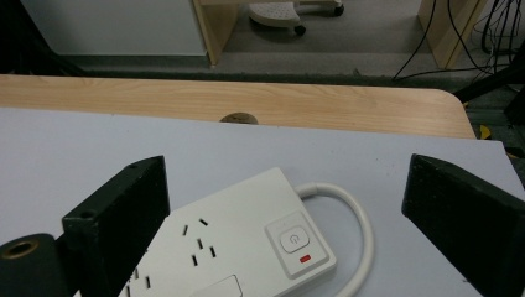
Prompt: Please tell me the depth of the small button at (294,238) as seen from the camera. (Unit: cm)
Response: About 17.6 centimetres

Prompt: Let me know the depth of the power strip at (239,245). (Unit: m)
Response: About 0.178 metres

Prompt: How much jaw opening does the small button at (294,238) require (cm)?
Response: About 1.8 centimetres

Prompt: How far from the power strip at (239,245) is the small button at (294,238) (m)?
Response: About 0.036 metres

